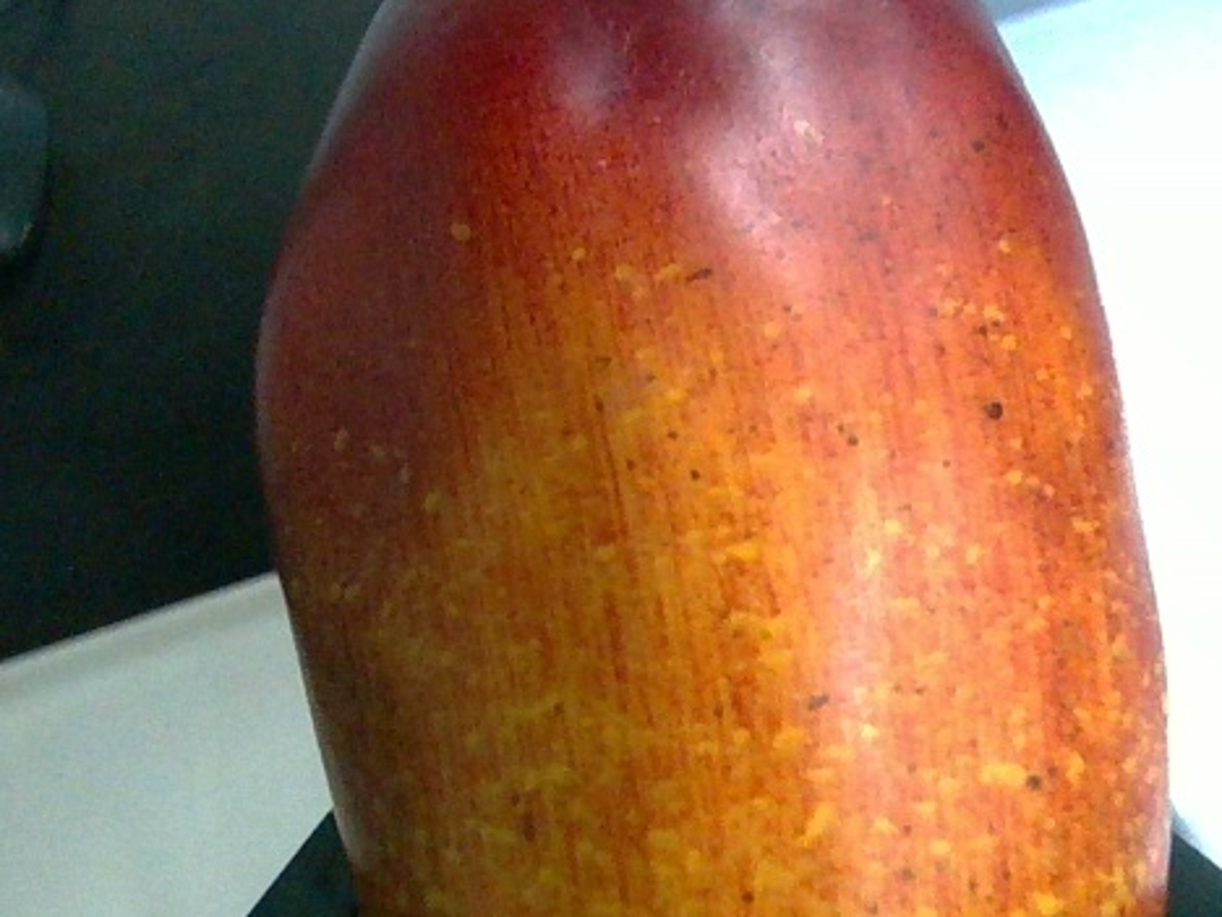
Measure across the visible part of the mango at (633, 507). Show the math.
Actual size ≈ 5.7 cm
Endpoints: (279, 568), (1121, 425)
Size in the image = √((1121 − 279)² + (568 − 425)²) = 854 px
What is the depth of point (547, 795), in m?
0.06
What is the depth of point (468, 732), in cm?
6.2
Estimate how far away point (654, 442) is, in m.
0.06
